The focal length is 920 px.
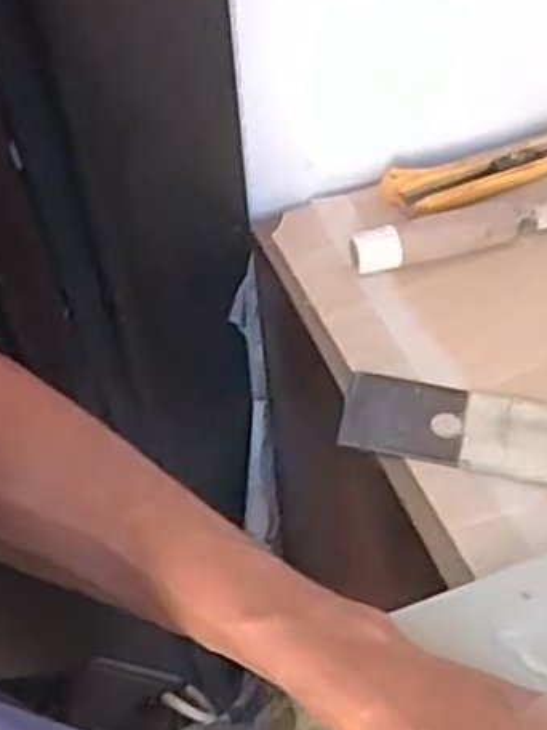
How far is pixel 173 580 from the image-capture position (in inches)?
14.52

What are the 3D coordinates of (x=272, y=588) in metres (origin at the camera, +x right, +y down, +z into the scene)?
(0.000, 0.091, 0.371)

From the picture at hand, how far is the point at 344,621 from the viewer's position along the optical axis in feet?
1.217

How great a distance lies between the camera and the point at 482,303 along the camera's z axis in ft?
1.914

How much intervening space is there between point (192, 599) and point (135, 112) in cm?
27.4

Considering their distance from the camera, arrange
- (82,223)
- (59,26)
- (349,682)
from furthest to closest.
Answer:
(82,223) → (59,26) → (349,682)

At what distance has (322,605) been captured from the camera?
0.374 metres

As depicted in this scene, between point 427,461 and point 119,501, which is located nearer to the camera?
point 119,501

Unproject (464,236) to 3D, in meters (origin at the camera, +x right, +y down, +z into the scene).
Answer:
(0.127, -0.085, 0.598)

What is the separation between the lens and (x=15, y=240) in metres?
0.619

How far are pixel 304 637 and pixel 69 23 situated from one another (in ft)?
1.030

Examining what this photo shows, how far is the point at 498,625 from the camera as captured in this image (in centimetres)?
41.3

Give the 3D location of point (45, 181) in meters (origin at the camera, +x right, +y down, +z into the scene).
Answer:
(-0.134, -0.109, 0.576)

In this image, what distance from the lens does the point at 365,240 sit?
57.4 centimetres

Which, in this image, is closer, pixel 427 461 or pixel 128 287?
pixel 427 461

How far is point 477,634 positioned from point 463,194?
33.4 cm

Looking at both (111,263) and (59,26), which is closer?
(59,26)

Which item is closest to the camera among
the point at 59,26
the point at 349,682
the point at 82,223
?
the point at 349,682

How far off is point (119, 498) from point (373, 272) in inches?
10.71

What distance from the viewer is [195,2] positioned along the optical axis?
47.5cm

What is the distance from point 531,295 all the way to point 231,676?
0.893m

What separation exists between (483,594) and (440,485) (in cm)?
8.0

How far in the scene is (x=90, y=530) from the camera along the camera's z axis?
374 mm
